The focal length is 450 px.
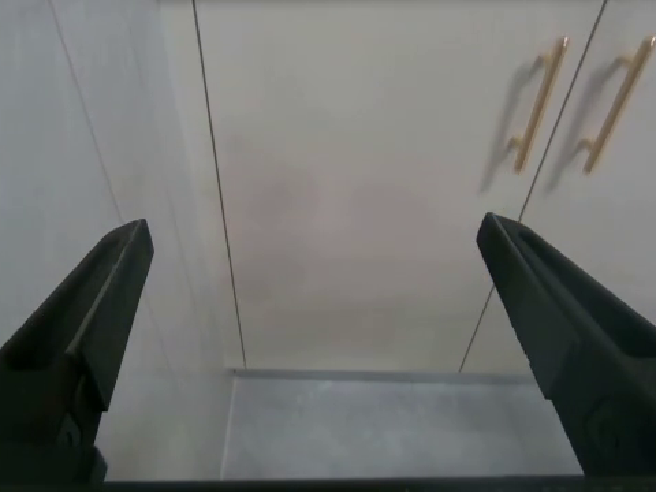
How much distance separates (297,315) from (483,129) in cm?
39.8

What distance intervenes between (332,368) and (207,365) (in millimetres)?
275

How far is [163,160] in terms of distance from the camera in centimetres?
43.3

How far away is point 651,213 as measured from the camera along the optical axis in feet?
2.067

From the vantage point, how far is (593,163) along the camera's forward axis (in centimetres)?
55.0

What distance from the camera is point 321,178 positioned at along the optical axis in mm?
565

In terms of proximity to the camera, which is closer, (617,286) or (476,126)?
(476,126)

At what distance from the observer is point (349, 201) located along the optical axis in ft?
1.945

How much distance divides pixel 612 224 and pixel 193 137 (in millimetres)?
566

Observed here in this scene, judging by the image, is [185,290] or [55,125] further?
[185,290]

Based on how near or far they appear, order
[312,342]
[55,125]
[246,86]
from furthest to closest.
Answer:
[312,342] → [246,86] → [55,125]

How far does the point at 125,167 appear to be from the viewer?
1.117ft

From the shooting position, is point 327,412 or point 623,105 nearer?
point 623,105

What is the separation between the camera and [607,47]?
1.576 feet

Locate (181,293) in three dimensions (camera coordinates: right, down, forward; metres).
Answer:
(-0.175, 0.056, 0.516)

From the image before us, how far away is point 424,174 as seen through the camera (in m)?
0.572

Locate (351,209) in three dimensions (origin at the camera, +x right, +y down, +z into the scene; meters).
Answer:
(0.030, -0.048, 0.602)

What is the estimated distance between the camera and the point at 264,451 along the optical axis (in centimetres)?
82.1

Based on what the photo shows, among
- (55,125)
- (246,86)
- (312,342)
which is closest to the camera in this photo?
(55,125)

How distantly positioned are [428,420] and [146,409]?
629 mm

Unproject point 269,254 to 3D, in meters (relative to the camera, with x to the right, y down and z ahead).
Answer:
(-0.086, 0.013, 0.648)

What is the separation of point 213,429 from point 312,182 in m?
0.446

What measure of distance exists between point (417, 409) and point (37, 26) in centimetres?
88.6
